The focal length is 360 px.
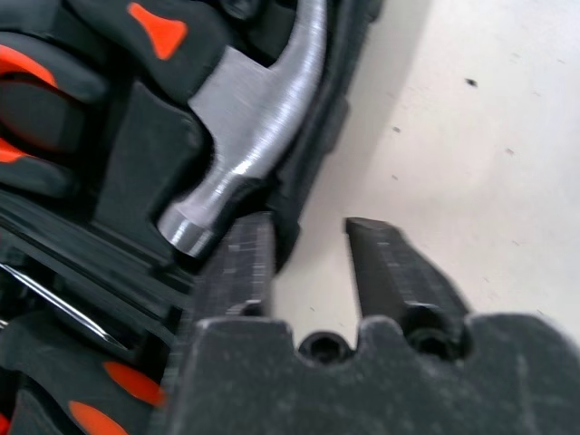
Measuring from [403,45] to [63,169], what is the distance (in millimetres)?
128

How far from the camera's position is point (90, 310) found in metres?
0.135

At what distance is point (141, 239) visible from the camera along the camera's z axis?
11.8cm

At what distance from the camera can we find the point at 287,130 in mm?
103

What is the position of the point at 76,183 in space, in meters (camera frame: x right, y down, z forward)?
(-0.076, -0.011, 0.129)

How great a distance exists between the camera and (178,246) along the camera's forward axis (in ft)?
0.355

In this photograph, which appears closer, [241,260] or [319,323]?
[241,260]

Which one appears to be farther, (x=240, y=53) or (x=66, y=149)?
(x=66, y=149)

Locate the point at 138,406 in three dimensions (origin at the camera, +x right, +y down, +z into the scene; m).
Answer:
(-0.052, 0.067, 0.123)

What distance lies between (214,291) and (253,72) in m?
0.067

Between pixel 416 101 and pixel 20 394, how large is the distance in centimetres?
18.3

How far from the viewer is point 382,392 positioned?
4.6cm

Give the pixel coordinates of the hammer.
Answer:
[249,136]

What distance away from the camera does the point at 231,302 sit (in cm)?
6.5

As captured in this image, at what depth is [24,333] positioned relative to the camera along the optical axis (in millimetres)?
138

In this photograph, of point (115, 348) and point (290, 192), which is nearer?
point (290, 192)

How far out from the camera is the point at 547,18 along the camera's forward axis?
0.366ft

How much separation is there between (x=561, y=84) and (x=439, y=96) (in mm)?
36
